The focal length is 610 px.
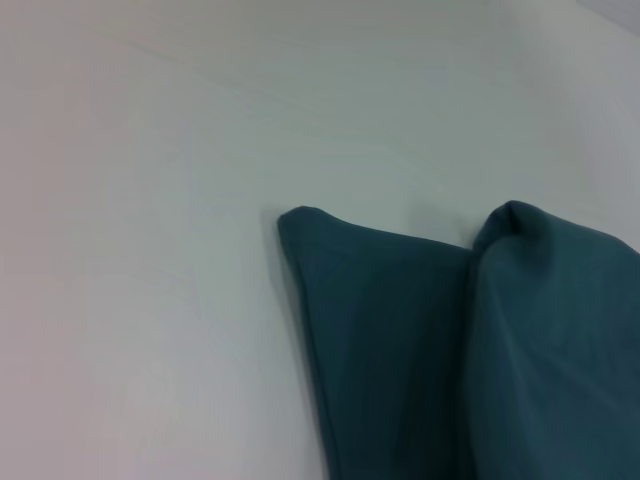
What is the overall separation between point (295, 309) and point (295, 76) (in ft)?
0.65

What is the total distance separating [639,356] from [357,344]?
165mm

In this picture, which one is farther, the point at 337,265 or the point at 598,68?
the point at 598,68

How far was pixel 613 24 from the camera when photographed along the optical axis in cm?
99.4

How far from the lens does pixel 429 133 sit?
43.5 cm

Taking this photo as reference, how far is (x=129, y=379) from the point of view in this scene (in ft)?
0.68

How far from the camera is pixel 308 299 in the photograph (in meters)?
0.26

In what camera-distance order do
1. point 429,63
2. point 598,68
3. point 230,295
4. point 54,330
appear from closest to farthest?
point 54,330 < point 230,295 < point 429,63 < point 598,68

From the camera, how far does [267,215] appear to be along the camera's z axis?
0.30 meters

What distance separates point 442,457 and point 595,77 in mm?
638

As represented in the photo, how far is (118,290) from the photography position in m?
0.23

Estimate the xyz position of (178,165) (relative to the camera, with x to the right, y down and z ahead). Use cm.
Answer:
(-6.4, -3.7, 29.1)

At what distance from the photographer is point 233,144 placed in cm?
32.2

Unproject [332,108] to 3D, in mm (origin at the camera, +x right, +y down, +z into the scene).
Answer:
(12, -88, 396)

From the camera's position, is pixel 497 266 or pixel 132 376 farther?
pixel 497 266

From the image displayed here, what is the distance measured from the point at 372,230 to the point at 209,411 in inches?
5.63

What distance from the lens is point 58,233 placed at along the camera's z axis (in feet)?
0.77

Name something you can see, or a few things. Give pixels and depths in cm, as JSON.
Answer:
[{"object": "shirt", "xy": [400, 341], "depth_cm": 27.6}]
